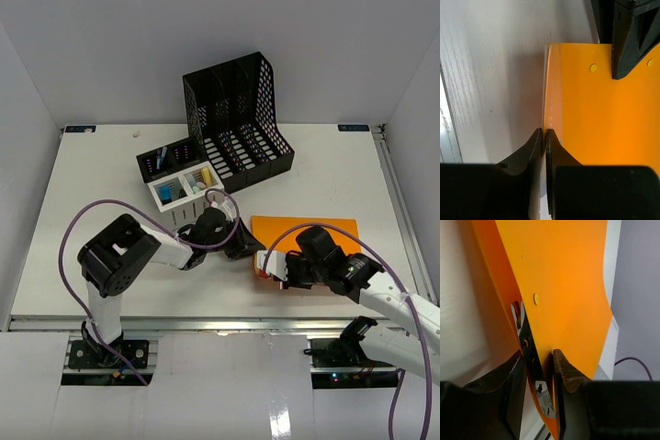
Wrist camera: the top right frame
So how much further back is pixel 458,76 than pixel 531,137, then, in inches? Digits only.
2.7
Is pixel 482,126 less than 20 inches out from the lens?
yes
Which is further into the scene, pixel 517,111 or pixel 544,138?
pixel 517,111
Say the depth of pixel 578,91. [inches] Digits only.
7.9
